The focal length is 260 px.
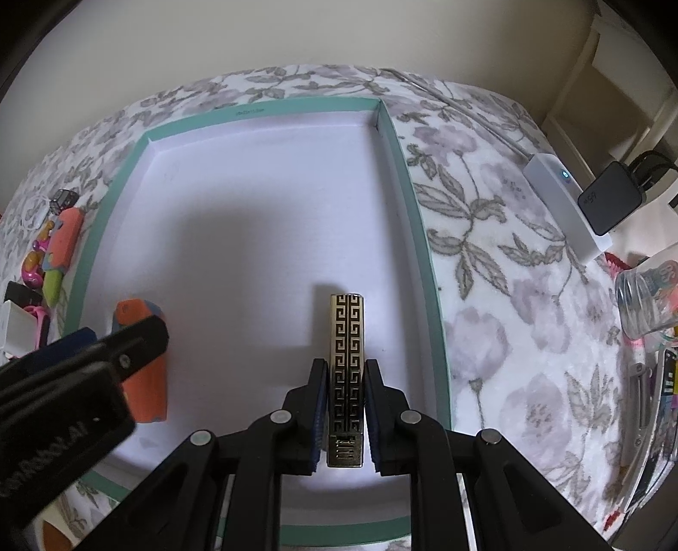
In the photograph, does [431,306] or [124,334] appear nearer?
[124,334]

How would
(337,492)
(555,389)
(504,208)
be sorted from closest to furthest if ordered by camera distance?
(337,492) → (555,389) → (504,208)

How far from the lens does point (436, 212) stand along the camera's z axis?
6.91 inches

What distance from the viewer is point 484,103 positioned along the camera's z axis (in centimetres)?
27.2

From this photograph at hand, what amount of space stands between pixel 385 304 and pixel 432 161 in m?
0.137

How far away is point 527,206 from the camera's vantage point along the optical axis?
0.615ft

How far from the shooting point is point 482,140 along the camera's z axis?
224 mm

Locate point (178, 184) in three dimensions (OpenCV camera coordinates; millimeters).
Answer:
(-133, -78, 181)

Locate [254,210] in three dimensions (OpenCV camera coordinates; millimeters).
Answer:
(-57, -44, 168)

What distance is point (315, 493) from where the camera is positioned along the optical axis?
0.099 m

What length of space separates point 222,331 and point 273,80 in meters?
0.317

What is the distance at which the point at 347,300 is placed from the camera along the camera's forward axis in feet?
0.394

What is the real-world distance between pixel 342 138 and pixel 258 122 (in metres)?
0.077

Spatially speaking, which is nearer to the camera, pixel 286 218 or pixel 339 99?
pixel 286 218

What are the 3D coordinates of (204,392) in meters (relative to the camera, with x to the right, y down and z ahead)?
(-0.073, 0.061, 0.119)

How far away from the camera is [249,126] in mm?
203

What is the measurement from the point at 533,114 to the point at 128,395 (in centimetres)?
63.9

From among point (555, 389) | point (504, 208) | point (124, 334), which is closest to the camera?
point (124, 334)

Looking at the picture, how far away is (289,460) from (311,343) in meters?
0.075

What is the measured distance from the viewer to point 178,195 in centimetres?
17.6

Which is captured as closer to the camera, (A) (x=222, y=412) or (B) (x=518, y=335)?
(A) (x=222, y=412)

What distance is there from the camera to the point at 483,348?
135 mm

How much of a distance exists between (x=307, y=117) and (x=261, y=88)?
0.127m
